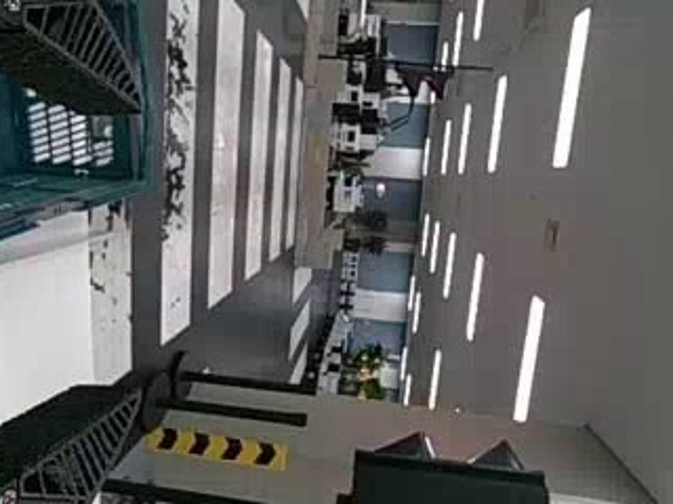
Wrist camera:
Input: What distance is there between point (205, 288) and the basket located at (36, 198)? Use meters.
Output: 2.96
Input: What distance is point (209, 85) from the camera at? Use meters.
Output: 2.95
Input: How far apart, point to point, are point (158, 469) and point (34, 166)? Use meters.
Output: 2.57
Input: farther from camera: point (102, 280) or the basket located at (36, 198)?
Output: point (102, 280)
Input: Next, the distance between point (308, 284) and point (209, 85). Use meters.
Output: 5.97
